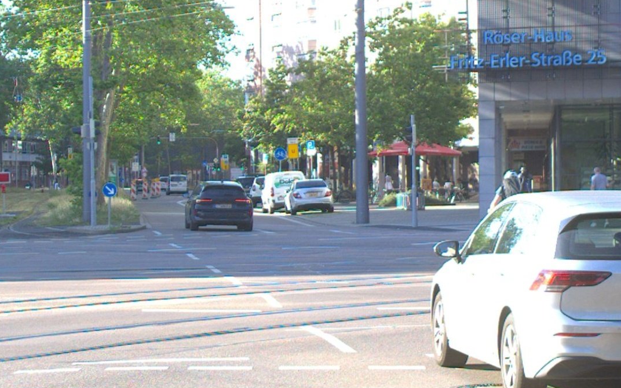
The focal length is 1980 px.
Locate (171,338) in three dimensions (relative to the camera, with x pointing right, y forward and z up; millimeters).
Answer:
(-1367, 19425, -1410)

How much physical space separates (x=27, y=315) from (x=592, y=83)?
142 feet

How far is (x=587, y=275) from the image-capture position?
41.3 ft

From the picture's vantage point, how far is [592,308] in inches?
495

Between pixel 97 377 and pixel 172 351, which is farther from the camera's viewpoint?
pixel 172 351

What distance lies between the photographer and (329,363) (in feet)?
54.4

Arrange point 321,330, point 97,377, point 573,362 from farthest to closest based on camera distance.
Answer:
point 321,330 → point 97,377 → point 573,362

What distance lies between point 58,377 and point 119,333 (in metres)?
4.50

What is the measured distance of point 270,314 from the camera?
22.8 m

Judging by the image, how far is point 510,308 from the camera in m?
13.4

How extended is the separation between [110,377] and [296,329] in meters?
5.30

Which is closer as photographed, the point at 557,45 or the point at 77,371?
the point at 77,371

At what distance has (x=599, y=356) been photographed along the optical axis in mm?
12475

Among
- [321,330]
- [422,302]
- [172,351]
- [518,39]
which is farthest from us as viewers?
[518,39]

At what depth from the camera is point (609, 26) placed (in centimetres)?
6352

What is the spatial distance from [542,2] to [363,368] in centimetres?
4909

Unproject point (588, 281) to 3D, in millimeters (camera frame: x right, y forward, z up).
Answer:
(1757, 12598, -552)

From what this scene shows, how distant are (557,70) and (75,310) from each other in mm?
42307

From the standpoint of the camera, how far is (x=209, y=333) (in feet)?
65.9

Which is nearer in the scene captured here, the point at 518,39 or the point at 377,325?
the point at 377,325

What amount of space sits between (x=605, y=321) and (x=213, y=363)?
487 centimetres

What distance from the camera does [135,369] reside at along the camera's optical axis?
1605cm

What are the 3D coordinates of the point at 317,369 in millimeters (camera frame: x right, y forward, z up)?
(54, 16101, -1413)
